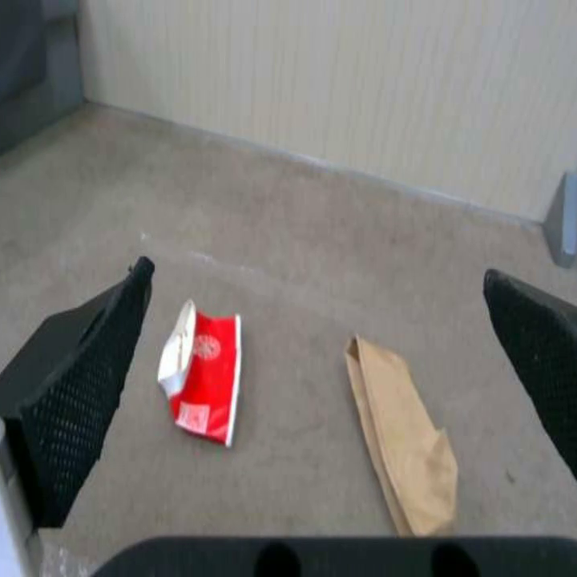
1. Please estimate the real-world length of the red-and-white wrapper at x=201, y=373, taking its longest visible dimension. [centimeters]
15.5 centimeters
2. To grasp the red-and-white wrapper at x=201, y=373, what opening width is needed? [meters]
0.105 meters
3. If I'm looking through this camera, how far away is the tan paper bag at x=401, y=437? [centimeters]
44.7 centimeters
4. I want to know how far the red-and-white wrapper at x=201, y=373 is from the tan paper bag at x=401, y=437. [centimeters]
25.1 centimeters
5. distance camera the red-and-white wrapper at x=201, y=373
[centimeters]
50.1 centimeters
